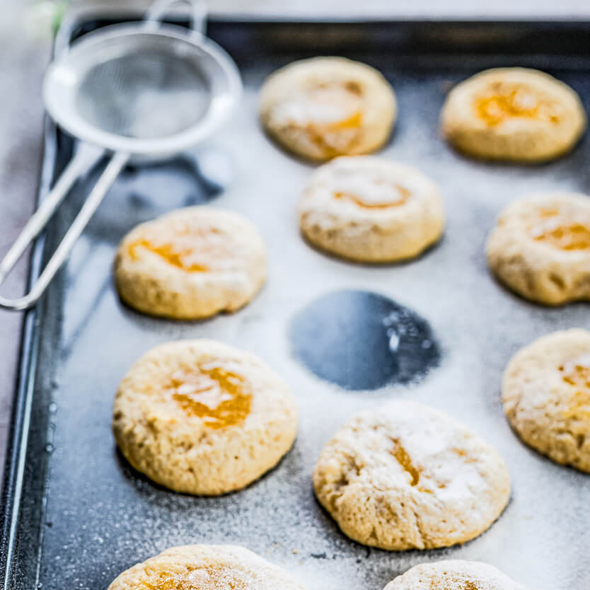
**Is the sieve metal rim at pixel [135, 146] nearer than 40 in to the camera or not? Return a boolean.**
true

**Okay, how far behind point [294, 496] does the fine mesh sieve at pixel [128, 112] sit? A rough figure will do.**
The distance from the camera to the fine mesh sieve at pixel [128, 112] minus the distance to point [294, 496] comes out to 3 in.

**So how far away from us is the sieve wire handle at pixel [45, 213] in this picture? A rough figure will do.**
The depth of the sieve wire handle at pixel [45, 213] is 19 in.

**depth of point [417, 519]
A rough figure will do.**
Point [417, 519] is at a depth of 17 in.

